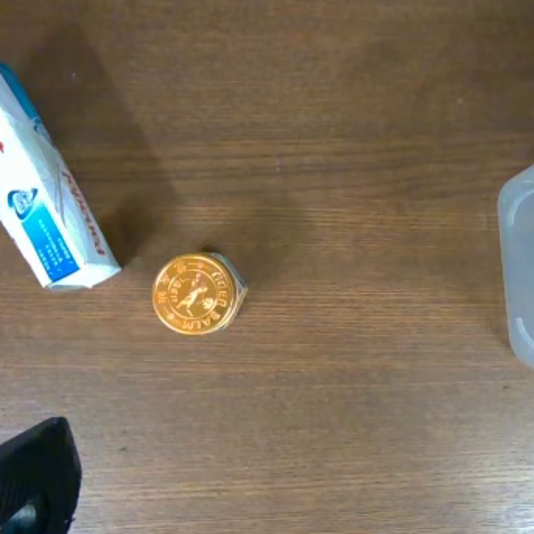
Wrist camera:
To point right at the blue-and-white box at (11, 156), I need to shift 15.2 cm to the left and 1.3 cm up.
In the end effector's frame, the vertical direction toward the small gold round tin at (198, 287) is down.
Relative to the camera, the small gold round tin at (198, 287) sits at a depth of 23.7 cm.
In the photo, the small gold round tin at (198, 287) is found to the left of the gripper.
